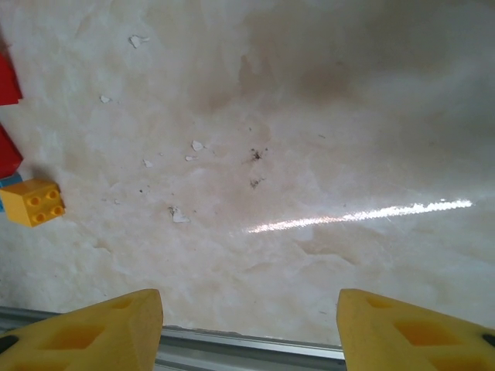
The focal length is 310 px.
[request] To centre the light blue lego at 12,179 in view, should the wrist camera pan right or left?
[reply] left
[request] Which half of the photo should I crop off to remove the red lego at 11,158, left or right?
[reply] left
[request] With 12 o'clock as straight ahead, which is closer to the direction of the square yellow brick at 32,201 for a viewer at the camera looking where it looks: 9 o'clock or 3 o'clock?
[reply] 9 o'clock
